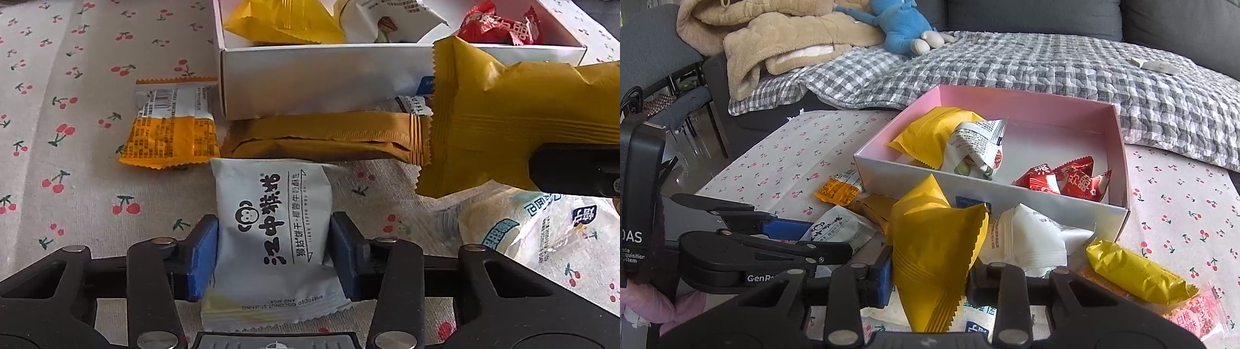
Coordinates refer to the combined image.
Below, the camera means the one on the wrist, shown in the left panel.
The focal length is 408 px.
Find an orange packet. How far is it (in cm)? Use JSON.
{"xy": [171, 135], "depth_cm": 20.3}
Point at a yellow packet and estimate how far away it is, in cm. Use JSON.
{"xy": [277, 4], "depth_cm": 23.5}
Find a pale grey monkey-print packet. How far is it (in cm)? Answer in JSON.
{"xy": [272, 222], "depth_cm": 14.5}
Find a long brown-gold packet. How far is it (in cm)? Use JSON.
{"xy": [326, 138], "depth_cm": 19.4}
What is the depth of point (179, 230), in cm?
17.5
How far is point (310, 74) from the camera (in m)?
0.203
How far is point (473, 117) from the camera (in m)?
0.149
